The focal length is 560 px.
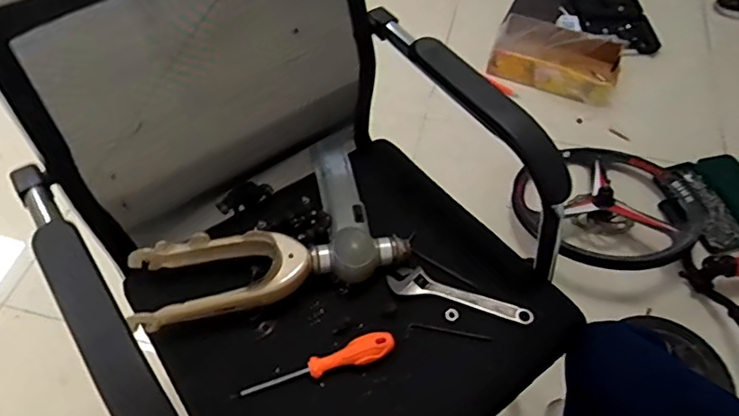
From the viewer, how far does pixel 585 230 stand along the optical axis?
4.280 ft

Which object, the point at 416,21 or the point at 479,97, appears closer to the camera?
the point at 479,97

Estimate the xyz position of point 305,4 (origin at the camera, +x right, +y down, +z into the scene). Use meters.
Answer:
(-0.239, -0.766, 2.108)

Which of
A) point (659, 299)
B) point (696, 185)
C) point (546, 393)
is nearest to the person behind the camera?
point (546, 393)

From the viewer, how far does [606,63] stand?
64.80 inches

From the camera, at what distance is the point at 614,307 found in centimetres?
124.2

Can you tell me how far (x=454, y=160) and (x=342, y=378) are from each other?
1.021 m

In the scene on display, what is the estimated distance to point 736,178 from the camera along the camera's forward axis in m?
1.360

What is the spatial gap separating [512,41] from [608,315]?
0.827 m

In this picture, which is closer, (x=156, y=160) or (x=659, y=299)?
(x=659, y=299)

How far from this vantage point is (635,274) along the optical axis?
1201 mm

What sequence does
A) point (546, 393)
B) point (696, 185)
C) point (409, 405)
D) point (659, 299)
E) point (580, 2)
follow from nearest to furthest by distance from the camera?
1. point (409, 405)
2. point (546, 393)
3. point (659, 299)
4. point (696, 185)
5. point (580, 2)

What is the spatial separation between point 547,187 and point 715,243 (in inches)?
35.40

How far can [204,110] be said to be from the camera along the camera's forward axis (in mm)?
1892

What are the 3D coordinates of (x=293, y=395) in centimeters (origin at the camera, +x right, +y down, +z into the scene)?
(-9.0, 22.2, 66.0)

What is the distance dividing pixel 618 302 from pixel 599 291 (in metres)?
0.048

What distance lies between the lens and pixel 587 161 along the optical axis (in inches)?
57.80

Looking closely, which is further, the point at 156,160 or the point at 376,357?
the point at 156,160

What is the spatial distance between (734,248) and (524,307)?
850mm

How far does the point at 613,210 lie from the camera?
1.273 metres

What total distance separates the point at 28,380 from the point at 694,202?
1.534 metres

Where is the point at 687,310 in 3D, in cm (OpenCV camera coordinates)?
(68.8, 22.2, 121.3)

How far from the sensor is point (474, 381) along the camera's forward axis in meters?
0.681
